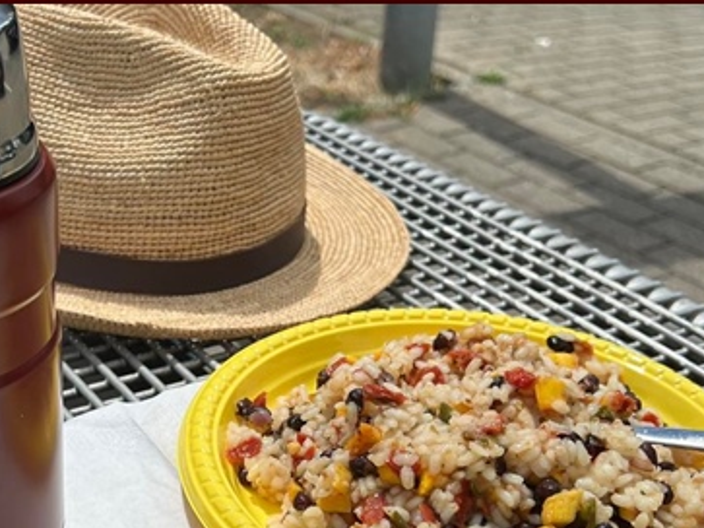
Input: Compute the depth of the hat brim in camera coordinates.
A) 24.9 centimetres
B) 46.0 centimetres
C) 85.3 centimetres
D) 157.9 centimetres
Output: C) 85.3 centimetres
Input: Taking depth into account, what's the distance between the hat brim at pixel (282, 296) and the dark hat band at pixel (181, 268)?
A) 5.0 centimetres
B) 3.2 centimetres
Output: A) 5.0 centimetres
